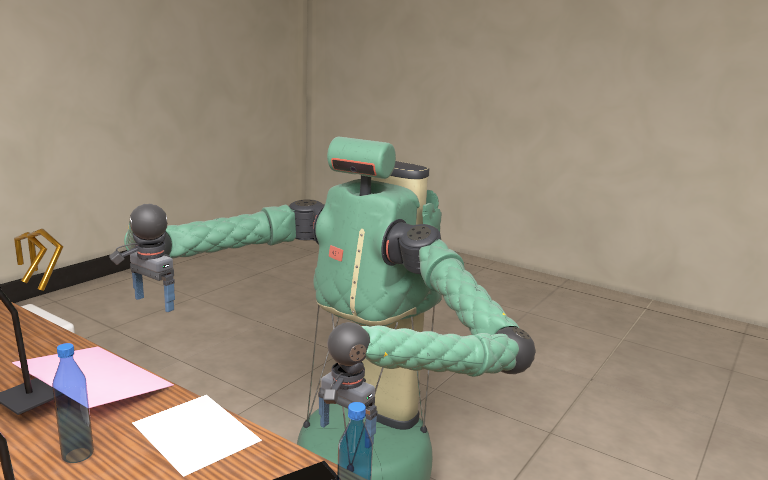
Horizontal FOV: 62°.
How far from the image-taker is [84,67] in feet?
13.277

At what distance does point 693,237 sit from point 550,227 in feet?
3.205

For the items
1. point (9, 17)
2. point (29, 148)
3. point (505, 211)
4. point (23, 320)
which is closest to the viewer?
point (23, 320)

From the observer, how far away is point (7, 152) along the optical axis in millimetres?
3768

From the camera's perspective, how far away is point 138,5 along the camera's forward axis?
426.5cm

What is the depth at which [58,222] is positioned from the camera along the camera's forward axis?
13.511 feet

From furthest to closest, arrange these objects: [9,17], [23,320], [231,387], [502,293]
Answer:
[502,293]
[9,17]
[231,387]
[23,320]

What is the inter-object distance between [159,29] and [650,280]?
3.833 m

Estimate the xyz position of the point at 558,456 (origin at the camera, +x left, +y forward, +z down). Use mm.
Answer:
(-745, 2728, 924)

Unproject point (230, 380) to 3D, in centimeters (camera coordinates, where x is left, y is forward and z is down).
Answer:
(76.7, 319.7, 70.2)

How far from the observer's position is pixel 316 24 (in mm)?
5577

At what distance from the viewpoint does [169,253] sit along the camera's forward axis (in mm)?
2035

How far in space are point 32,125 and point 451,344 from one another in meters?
3.454

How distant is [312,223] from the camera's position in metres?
2.248

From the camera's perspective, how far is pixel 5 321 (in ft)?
6.716

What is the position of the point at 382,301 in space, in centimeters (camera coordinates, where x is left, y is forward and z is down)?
(0.5, 210.6, 20.3)

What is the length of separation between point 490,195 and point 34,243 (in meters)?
3.268

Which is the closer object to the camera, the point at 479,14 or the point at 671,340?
the point at 671,340

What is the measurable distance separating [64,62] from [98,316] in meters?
1.576

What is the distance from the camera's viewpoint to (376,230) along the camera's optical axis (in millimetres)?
2075

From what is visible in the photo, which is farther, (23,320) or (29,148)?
(29,148)

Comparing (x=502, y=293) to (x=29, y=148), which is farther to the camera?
(x=502, y=293)

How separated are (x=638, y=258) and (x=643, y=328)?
25.30 inches
